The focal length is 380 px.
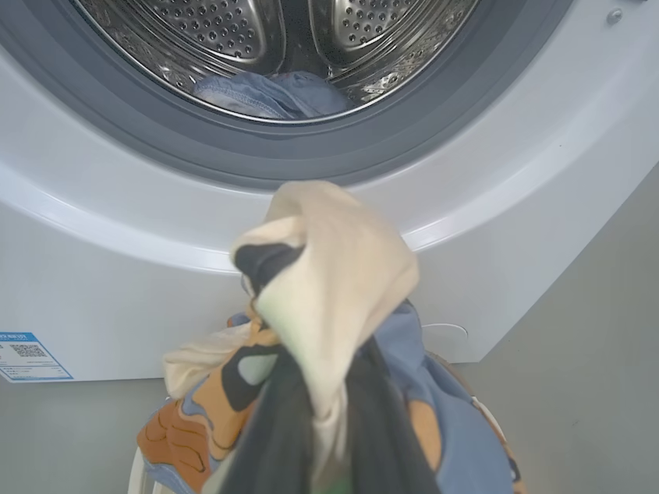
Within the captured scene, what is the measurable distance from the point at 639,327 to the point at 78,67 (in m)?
0.793

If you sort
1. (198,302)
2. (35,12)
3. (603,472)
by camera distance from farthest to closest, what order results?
1. (603,472)
2. (198,302)
3. (35,12)

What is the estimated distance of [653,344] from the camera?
58.2 cm

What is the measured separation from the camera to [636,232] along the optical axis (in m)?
0.775

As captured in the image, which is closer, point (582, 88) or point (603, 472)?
point (582, 88)

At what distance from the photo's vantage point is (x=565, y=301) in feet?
2.045

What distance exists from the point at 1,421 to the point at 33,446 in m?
0.052

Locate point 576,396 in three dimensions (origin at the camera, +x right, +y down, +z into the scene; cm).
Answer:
(33.7, 20.5, 50.8)

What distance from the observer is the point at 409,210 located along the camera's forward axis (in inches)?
12.44

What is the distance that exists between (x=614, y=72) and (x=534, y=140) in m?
0.063

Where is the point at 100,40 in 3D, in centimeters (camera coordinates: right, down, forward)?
(-14.2, -12.8, 23.3)

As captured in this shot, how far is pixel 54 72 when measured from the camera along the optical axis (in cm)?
20.4

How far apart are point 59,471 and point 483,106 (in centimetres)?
52.1

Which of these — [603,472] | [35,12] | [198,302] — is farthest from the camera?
[603,472]

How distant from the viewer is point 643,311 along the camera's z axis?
0.628 meters

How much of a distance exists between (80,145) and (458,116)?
0.801 feet

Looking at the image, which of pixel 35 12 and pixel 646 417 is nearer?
pixel 35 12

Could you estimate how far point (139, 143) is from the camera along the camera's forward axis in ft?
0.800

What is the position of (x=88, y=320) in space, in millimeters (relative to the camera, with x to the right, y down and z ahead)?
(-216, 66, 347)

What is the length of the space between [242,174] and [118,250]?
10.9cm

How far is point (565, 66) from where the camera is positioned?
236mm

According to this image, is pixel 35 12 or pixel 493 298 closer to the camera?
pixel 35 12

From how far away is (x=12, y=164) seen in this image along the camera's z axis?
23.8 centimetres
